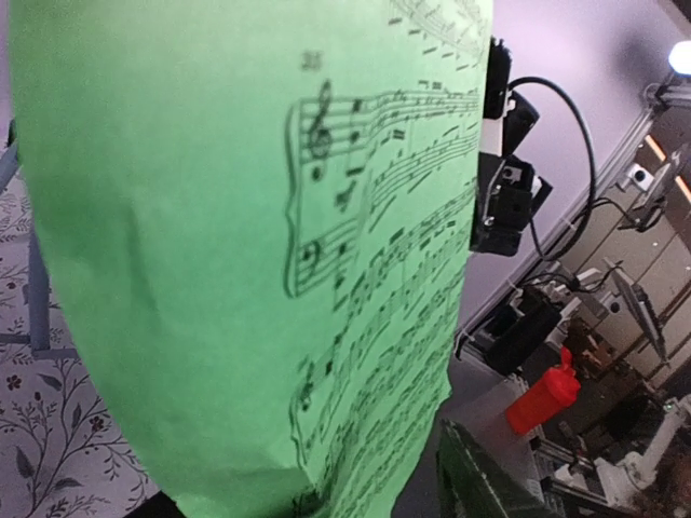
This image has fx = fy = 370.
Compare the depth of point (108, 489) and point (614, 161). Which is farther? Point (614, 161).
Please tell me the depth of point (530, 117) as seen from the camera. ~0.276 m.
So how far away from us is point (108, 484) in this picture? ~0.239 m.
How far off is point (600, 313) from whoever took this picture? ~0.703 m.
Please give distance of point (108, 489) from point (71, 346). ~0.161 m.
